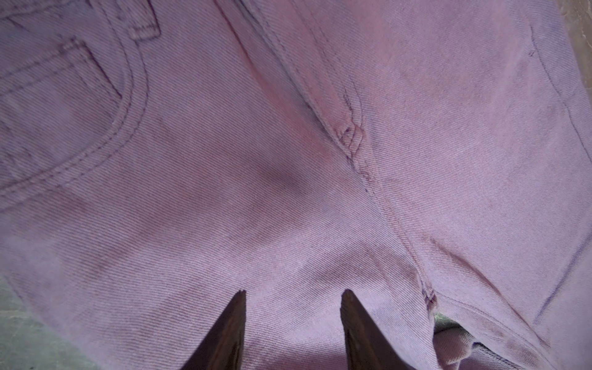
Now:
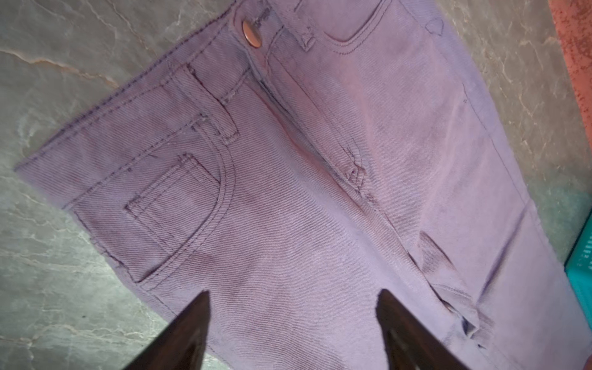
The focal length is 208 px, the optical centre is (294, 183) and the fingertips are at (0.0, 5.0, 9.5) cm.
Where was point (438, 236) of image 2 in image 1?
[482, 240]
